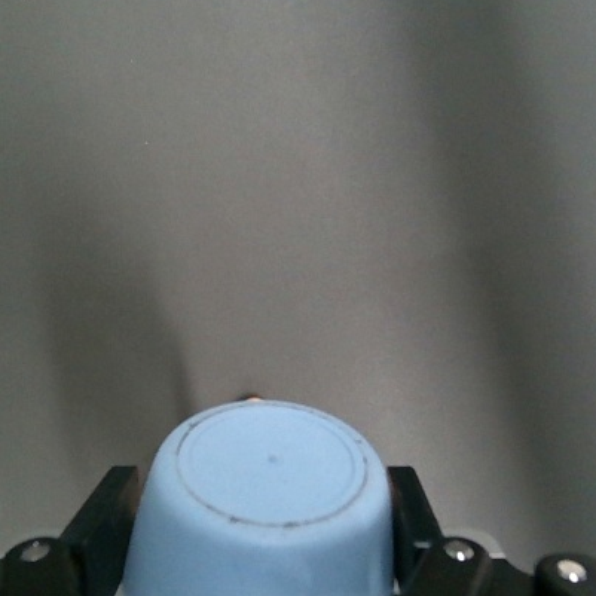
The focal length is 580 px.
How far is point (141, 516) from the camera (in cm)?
12.2
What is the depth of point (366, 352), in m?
0.457
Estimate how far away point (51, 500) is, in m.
0.433
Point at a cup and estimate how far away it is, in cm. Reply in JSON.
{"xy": [262, 546], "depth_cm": 10.7}
